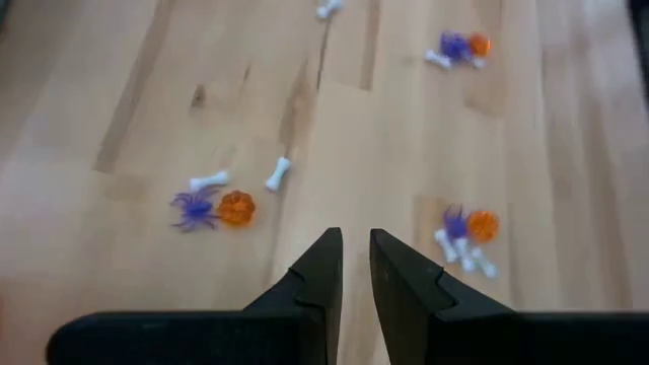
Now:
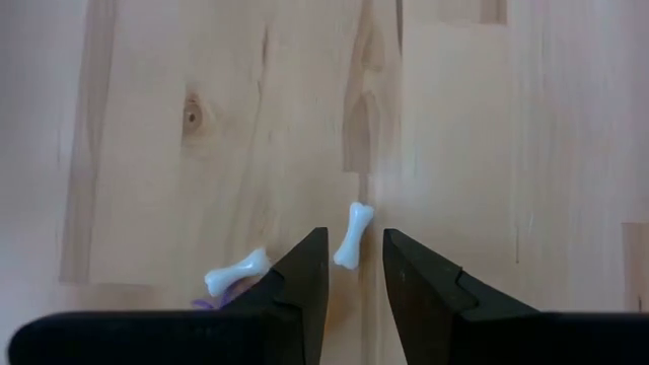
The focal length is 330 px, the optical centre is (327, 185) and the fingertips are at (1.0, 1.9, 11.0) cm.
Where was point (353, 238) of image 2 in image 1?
[278, 174]
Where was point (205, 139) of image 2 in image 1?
[204, 110]
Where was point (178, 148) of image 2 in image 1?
[187, 111]
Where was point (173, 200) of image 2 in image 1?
[178, 137]
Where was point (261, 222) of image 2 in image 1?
[227, 158]
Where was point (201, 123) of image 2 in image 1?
[203, 101]
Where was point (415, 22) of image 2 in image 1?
[327, 81]
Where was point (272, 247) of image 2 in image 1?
[231, 172]
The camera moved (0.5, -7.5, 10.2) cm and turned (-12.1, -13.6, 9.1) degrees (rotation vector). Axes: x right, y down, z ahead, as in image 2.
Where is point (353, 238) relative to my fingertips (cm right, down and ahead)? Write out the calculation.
In image 1: (278, 174)
Lens distortion: small
Corrected for the turn = (278, 174) rotated by (12.1, 13.6, -9.1) degrees = (350, 105)
Parallax in y = 105 - 238 = -133 px
Pixels from centre = 105 - 185 = -80 px
Depth = (focal length × move down - pixels from centre × move ahead) / parallax = (330 × (-7.5) - (-80) × 10.2) / (-133) = (-2475 - (-816)) / (-133) = -1659 / (-133) = 12.5 cm
Right of the camera = (x - centre x) × depth / focal length = (353 - 327) × 12.5 / 330 = 1.0 cm
Down from the camera = (y - centre y) × depth / focal length = (238 - 185) × 12.5 / 330 = 2.0 cm
From the fingertips = (right, down, depth) - fingertips = (1.0, 2.0, 12.5) - (1.0, 1.9, 11.0) = (0.0, 0.1, 1.5) cm
Would the fingertips close on that exact spot? maybe
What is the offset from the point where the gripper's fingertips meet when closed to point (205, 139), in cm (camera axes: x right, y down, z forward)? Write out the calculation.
In image 1: (204, 110)
Lens distortion: small
Corrected for the turn = (204, 110) rotated by (12.1, 13.6, -9.1) degrees = (267, 54)
Parallax in y = 54 - 139 = -85 px
Pixels from centre = 54 - 185 = -131 px
Depth = (focal length × move down - pixels from centre × move ahead) / parallax = (330 × (-7.5) - (-131) × 10.2) / (-85) = (-2475 - (-1336.2)) / (-85) = -1138.8 / (-85) = 13.4 cm
Right of the camera = (x - centre x) × depth / focal length = (205 - 327) × 13.4 / 330 = -5.0 cm
Down from the camera = (y - centre y) × depth / focal length = (139 - 185) × 13.4 / 330 = -1.9 cm
From the fingertips = (right, down, depth) - fingertips = (-5.0, -1.9, 13.4) - (1.0, 1.9, 11.0) = (-6.0, -3.8, 2.4) cm
Would the fingertips close on that exact spot? no
